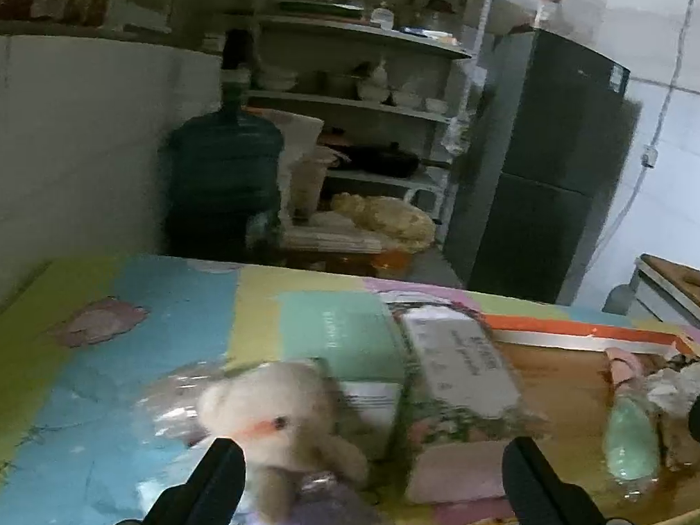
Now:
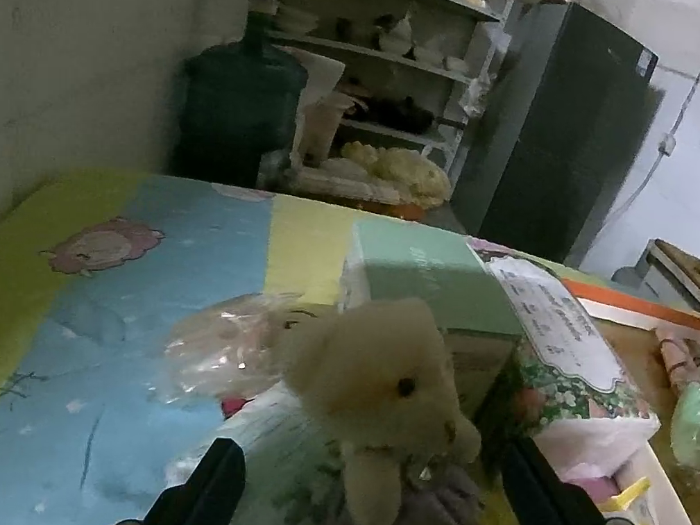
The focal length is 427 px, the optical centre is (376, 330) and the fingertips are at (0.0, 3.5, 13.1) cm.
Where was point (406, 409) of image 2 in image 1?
[281, 440]
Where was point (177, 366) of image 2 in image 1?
[149, 417]
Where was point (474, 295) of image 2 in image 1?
[369, 347]
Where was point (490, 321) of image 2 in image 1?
[380, 368]
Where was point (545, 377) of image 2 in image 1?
[431, 410]
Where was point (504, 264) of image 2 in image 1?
[419, 314]
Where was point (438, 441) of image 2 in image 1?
[309, 461]
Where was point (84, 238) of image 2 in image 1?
[82, 316]
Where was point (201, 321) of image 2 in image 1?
[165, 383]
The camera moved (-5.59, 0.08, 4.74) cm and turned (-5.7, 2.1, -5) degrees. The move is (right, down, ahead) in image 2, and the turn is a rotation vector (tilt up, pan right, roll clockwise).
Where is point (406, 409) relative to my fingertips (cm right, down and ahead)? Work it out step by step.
In image 1: (281, 440)
Lens distortion: small
Corrected for the turn = (281, 440) rotated by (5.7, -2.1, 5) degrees = (259, 387)
Disparity in x = 259 - 406 = -147 px
Pixels from centre = 259 - 376 = -117 px
Depth = (focal length · move right - pixels from centre · move ahead) / disparity = (427 · (-5.59) - (-117) · 4.74) / (-147) = (-2386.93 - (-554.58)) / (-147) = -1832.35 / (-147) = 12.5 cm
Right of the camera = (x - centre x) · depth / focal length = (406 - 376) · 12.5 / 427 = 0.9 cm
Down from the camera = (y - centre y) · depth / focal length = (409 - 330) · 12.5 / 427 = 2.3 cm
From the fingertips = (right, down, depth) - fingertips = (0.9, 2.3, 12.5) - (0.0, 3.5, 13.1) = (0.9, -1.2, -0.6) cm
Between the fingers? maybe
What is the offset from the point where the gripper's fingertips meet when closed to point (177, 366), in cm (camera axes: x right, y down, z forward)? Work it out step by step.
In image 1: (149, 417)
Lens distortion: too large to triangulate
Estimated depth ≈ 15.8 cm
Right of the camera ≈ -8.0 cm
Down from the camera ≈ 1.4 cm
From the fingertips = (right, down, depth) - fingertips = (-8.0, 1.4, 15.8) - (0.0, 3.5, 13.1) = (-8.0, -2.1, 2.7) cm
Between the fingers? no
